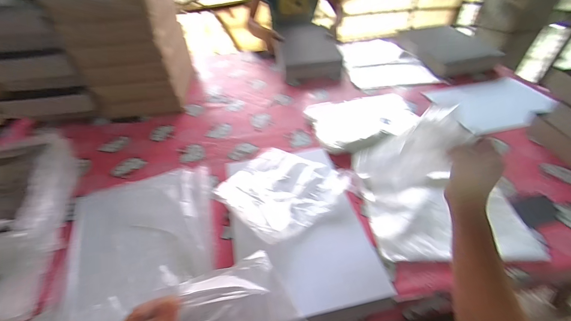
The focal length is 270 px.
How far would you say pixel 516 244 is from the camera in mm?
598

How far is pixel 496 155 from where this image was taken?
359mm

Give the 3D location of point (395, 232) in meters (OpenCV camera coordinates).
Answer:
(0.234, 0.153, 0.573)

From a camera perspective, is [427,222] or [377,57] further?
[377,57]

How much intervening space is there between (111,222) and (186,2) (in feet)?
5.29

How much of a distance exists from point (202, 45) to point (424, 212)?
1.71 metres

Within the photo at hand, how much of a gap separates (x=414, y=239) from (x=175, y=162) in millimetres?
649

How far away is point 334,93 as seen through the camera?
3.428ft

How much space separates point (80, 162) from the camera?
75.2cm

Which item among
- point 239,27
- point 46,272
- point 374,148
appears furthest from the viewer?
point 239,27

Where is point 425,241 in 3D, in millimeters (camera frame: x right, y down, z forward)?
(290, 168, 558)

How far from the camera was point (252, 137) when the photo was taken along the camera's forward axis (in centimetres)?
85.9

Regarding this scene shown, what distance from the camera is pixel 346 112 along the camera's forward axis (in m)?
0.90

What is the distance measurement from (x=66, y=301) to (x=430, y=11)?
2.53 meters

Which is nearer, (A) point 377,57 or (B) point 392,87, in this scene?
(B) point 392,87

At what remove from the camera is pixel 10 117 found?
911mm

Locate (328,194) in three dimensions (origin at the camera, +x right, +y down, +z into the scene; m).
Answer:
(0.093, 0.074, 0.591)

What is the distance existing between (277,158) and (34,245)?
0.50 meters

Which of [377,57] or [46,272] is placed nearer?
[46,272]

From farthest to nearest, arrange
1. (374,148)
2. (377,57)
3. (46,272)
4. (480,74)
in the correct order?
(377,57)
(480,74)
(46,272)
(374,148)

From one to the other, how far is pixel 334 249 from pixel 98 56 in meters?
0.87

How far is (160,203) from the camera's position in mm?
655

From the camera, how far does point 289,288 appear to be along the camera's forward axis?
0.47 metres
